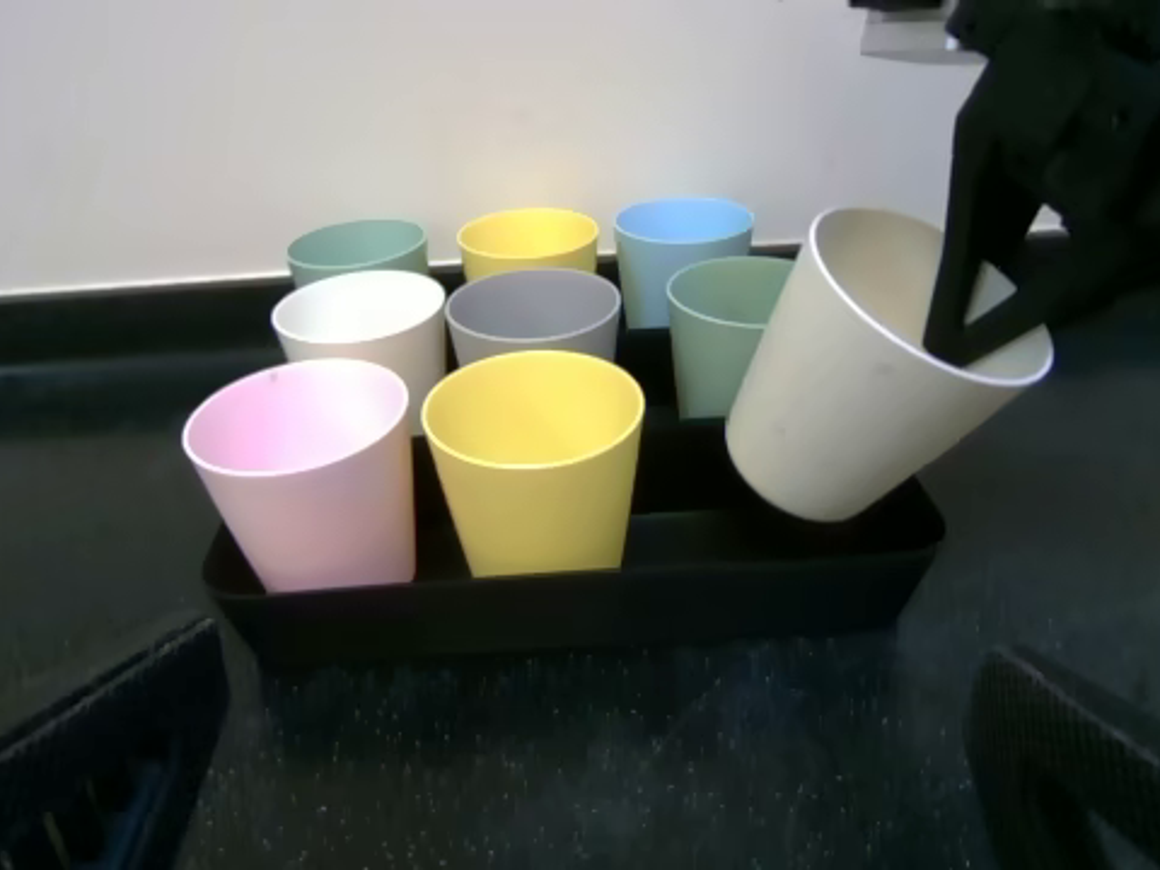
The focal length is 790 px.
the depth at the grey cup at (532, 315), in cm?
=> 36 centimetres.
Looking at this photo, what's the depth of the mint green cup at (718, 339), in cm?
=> 31 centimetres.
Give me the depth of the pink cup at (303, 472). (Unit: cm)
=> 23 centimetres.
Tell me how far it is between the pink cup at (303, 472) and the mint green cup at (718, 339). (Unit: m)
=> 0.17 metres.
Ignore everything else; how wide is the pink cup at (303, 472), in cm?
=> 6 centimetres.
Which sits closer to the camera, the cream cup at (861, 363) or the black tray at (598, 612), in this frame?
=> The cream cup.
